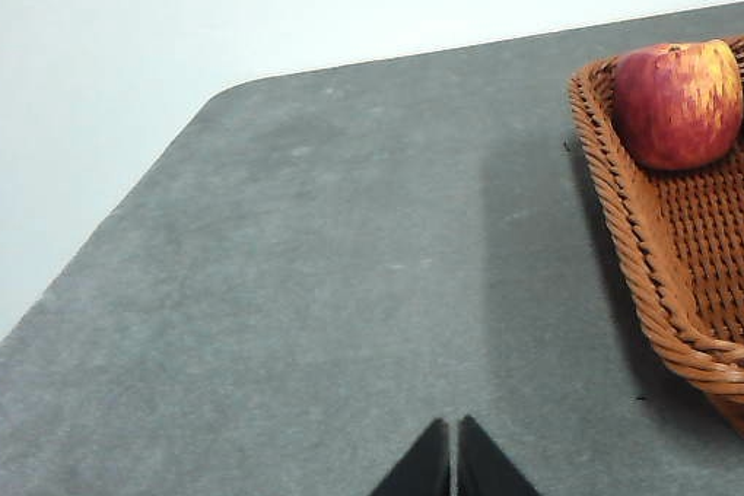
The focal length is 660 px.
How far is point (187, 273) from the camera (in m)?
0.408
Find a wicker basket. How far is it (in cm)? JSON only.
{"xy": [714, 239], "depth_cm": 33.2}
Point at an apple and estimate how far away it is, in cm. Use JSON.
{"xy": [679, 105], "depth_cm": 35.3}
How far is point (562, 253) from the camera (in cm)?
36.2
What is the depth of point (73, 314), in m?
0.390
